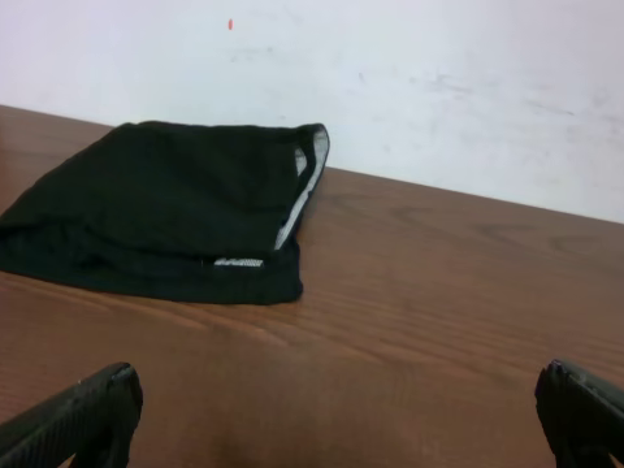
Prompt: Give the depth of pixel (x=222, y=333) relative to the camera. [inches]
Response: I'd say 12.9 in.

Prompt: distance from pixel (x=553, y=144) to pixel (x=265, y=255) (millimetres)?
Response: Straight line: 437 mm.

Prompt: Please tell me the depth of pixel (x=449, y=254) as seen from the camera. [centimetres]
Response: Somewhere near 46.2 cm.

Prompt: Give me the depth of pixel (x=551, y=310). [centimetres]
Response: Around 39.8 cm.

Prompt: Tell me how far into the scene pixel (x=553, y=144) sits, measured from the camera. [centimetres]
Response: I'd estimate 55.2 cm.

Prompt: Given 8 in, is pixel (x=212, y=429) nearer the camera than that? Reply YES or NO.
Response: NO

